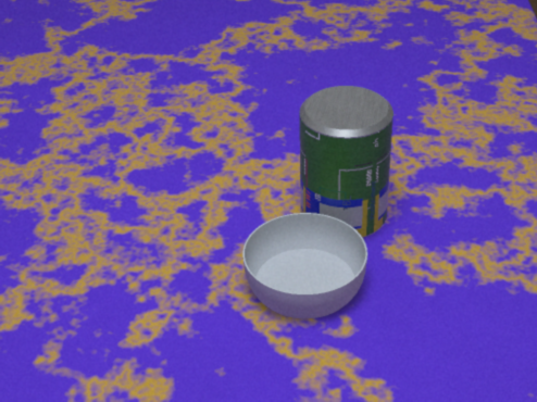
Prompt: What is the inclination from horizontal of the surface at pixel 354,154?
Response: ~90°

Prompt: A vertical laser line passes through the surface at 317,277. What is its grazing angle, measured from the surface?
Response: ~90°

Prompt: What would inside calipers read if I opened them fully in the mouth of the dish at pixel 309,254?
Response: ~9 cm

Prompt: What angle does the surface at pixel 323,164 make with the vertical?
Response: ~0°

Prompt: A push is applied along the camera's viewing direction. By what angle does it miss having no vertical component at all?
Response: ~38°

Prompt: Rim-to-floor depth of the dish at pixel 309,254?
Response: ~3 cm

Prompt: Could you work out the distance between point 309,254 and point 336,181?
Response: ~7 cm

